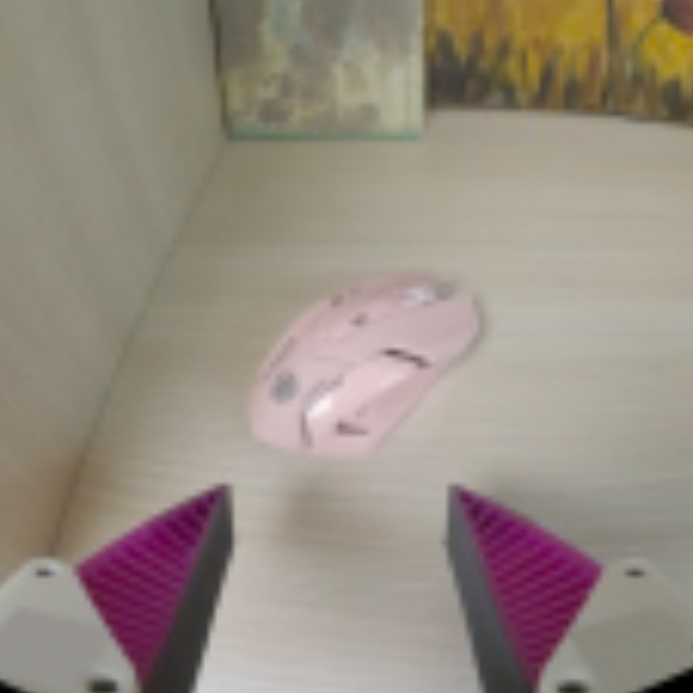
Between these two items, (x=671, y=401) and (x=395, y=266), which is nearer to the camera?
(x=671, y=401)

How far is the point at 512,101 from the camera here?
0.417 meters

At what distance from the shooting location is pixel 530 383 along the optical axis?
0.258 meters

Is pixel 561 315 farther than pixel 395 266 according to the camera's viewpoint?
No

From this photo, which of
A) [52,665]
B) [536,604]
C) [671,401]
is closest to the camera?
[52,665]

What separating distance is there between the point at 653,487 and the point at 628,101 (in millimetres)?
354

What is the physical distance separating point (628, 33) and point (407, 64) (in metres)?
0.204

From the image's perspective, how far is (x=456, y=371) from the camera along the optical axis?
0.879ft

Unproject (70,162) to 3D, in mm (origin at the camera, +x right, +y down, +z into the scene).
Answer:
(-136, -87, 227)

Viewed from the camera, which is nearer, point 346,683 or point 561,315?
point 346,683

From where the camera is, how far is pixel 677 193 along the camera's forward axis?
0.343 metres

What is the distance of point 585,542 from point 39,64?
32.0cm

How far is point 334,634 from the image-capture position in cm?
19.1

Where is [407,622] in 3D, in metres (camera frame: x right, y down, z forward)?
(0.025, 0.110, 0.192)

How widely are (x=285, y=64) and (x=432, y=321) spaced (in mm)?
267

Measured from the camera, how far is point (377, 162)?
39.4 cm

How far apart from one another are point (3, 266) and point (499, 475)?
0.761ft

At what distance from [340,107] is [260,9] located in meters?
0.105

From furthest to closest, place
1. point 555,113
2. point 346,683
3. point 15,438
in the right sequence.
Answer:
1. point 555,113
2. point 15,438
3. point 346,683

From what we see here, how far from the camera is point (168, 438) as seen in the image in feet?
0.839

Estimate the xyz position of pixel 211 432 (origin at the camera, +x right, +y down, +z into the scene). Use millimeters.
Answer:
(-66, 43, 257)

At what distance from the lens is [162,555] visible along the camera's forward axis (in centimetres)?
11.5

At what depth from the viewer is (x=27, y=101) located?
0.186 metres
